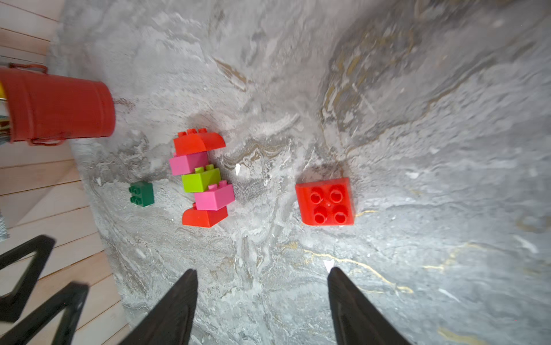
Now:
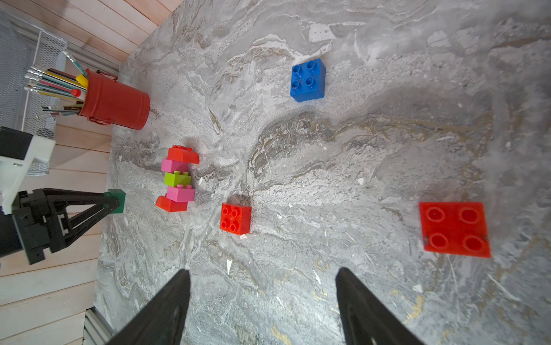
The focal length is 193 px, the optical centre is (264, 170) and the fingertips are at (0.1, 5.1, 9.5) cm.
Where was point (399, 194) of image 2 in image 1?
out of view
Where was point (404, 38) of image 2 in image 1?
out of view
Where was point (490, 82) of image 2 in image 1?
out of view
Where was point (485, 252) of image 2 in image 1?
out of view
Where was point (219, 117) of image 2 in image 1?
[238, 64]
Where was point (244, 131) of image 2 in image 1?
[296, 65]
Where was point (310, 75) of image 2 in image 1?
out of view
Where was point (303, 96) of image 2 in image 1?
out of view
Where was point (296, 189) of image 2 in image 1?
[440, 120]
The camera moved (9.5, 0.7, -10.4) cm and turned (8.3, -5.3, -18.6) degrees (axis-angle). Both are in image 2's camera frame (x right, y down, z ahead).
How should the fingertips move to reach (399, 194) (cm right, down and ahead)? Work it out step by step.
Same point in image 1: out of view, so can't triangulate
Estimated depth ≈ 16.4 cm
Right of the camera = (x - centre x) × depth / focal length = (399 - 264) × 16.4 / 193 = 11.5 cm
Down from the camera = (y - centre y) × depth / focal length = (194 - 170) × 16.4 / 193 = 2.0 cm
Offset = (right, down, depth) - fingertips = (11.5, 2.0, 16.4) - (0.1, 5.1, 9.5) = (11.4, -3.1, 6.9) cm
Between the fingers? no
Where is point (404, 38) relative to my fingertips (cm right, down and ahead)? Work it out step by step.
Same point in image 1: out of view, so can't triangulate
Estimated depth ≈ 17.3 cm
Right of the camera ≈ 12.6 cm
Down from the camera ≈ -11.0 cm
Offset = (right, down, depth) - fingertips = (12.6, -11.0, 17.3) - (0.1, 5.1, 9.5) = (12.5, -16.1, 7.8) cm
Between the fingers? no
